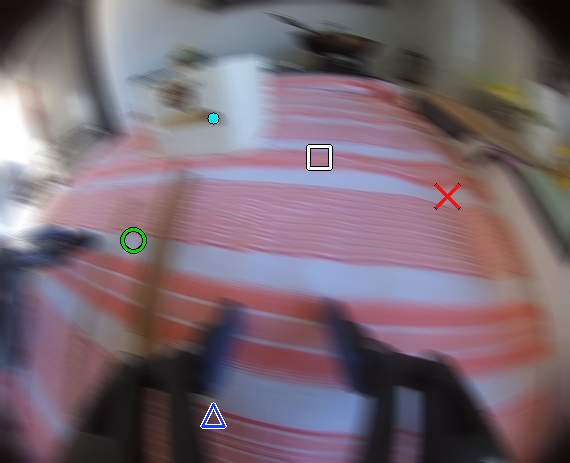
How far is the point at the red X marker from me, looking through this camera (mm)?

178 millimetres

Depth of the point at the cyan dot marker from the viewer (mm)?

218 millimetres

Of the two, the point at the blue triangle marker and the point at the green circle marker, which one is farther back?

the point at the green circle marker

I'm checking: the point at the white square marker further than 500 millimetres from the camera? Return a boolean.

false

